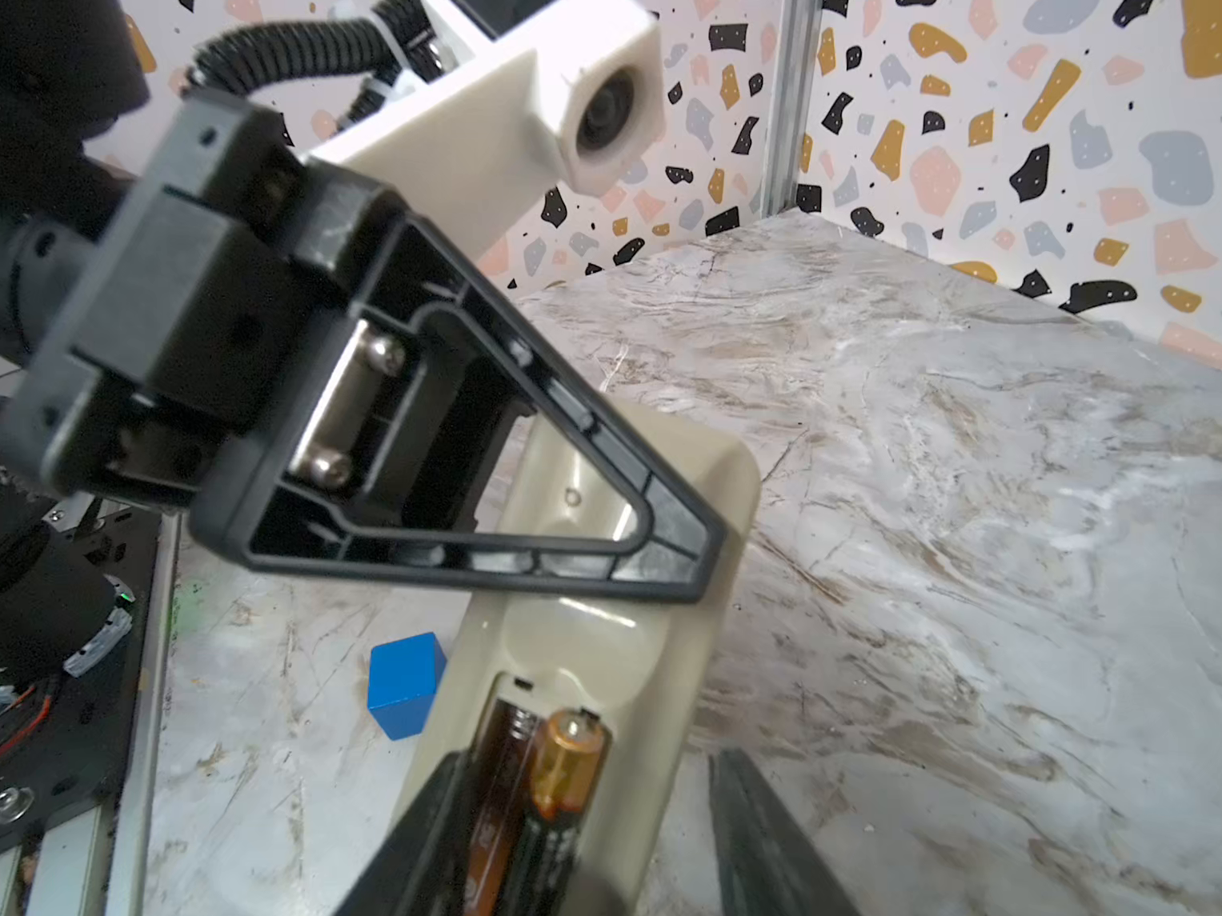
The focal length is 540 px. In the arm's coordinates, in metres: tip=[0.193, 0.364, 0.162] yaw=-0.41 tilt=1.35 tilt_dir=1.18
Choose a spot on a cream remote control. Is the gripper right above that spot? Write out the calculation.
Cream remote control: pixel (676, 660)
Going straight down, the gripper lands at: (587, 778)
Offset right in the picture: about 0.017 m
Offset up in the picture: about 0.016 m
Picture right, in the arm's axes = (cos(yaw), sin(yaw)) = (cos(-0.41), sin(-0.41)) = (0.917, -0.399)
Picture up, in the arm's axes = (-sin(yaw), cos(yaw)) = (0.399, 0.917)
Move = offset right * picture right + offset up * picture up = 0.017 * (0.917, -0.399) + 0.016 * (0.399, 0.917) = (0.022, 0.008) m
New position = tip + move = (0.193, 0.364) + (0.022, 0.008) = (0.215, 0.372) m
Length of the move = sqrt(0.022^2 + 0.008^2) = 0.023 m
Lined up (within 0.02 m)? 0.023 >= 0.02, so no
